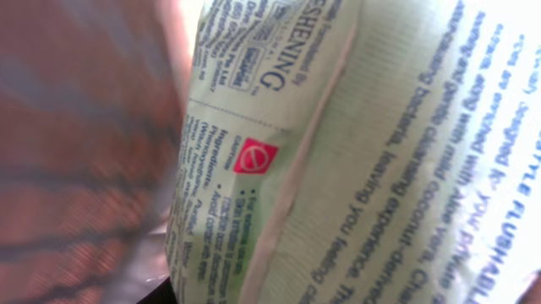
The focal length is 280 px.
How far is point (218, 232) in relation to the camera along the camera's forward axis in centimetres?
7.2

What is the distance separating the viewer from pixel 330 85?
0.063 meters

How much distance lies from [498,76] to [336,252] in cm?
4.8

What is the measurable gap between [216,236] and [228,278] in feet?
0.037

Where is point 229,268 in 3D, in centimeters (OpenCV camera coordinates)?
(-1.1, 3.0, 7.2)

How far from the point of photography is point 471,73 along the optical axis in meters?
0.054

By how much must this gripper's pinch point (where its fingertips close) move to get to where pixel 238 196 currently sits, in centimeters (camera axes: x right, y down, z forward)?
(-0.8, -2.2, -2.3)

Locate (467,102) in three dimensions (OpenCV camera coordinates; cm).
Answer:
(3.9, -1.0, 5.4)

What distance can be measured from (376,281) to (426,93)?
3.9cm

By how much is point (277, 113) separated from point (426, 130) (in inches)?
1.31

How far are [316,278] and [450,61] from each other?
0.053 metres

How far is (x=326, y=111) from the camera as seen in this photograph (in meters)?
0.064

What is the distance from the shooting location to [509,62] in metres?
0.054

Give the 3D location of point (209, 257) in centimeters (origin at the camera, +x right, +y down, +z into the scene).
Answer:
(-1.6, 2.8, 7.2)

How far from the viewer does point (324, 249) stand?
0.195 feet

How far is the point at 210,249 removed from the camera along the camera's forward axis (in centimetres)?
7.2

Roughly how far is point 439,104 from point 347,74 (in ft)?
0.064

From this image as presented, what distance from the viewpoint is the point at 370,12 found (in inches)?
2.37

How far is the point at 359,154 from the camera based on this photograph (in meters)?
0.058

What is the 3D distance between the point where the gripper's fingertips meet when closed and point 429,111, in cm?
6.7
